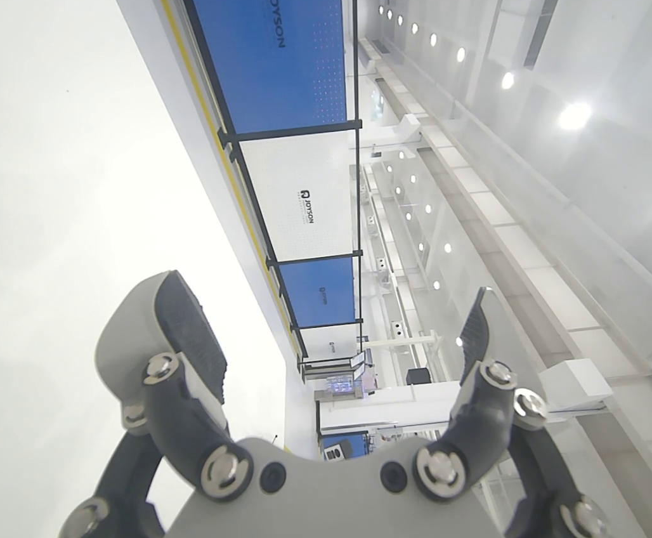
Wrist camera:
Quick one: the surface at (x=571, y=176) or the surface at (x=442, y=299), which is farther out from the camera?
a) the surface at (x=442, y=299)
b) the surface at (x=571, y=176)
a) the surface at (x=442, y=299)

Which is the more distant of the surface at (x=614, y=6) and the surface at (x=222, y=320)?
a) the surface at (x=222, y=320)
b) the surface at (x=614, y=6)
b) the surface at (x=614, y=6)

Is it more than 9.6 m from the camera to the surface at (x=455, y=110)?
a) Yes
b) No
b) No

